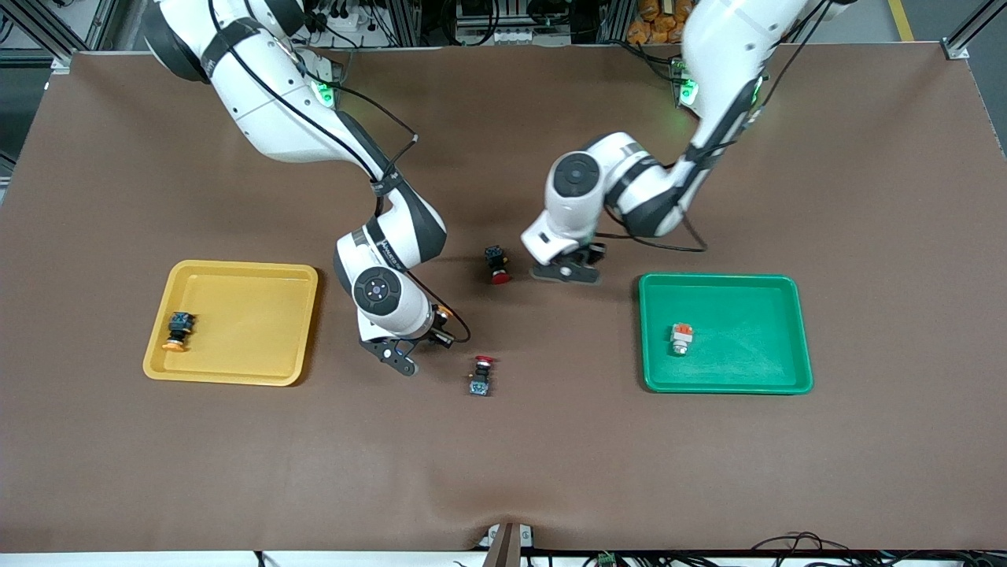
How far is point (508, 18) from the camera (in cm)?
209.3
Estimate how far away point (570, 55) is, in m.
1.336
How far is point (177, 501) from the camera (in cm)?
98.5
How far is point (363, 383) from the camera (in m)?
1.063
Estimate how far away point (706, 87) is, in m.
0.672
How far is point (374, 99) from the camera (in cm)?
130.5
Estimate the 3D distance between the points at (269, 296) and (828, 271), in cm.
122.9
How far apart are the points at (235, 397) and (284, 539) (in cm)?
29.8
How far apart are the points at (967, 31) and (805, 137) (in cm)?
54.7
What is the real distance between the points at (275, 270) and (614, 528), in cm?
87.8
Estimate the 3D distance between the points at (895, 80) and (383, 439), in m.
1.517
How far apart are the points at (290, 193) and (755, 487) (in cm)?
118.2
